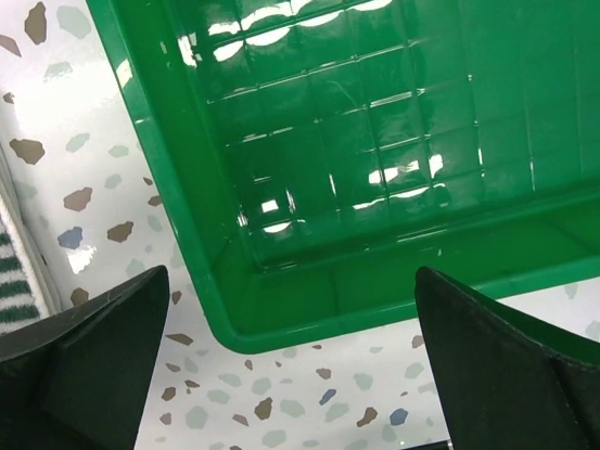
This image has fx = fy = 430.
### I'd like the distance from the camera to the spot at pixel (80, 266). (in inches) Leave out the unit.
10.5

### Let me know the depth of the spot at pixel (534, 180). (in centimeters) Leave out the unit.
24.4

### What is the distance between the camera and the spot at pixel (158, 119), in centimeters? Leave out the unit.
17.8

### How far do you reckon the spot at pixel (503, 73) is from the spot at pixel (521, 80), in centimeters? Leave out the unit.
1.1

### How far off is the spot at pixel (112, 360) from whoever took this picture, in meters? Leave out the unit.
0.102

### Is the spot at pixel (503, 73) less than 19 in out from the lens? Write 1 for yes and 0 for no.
1

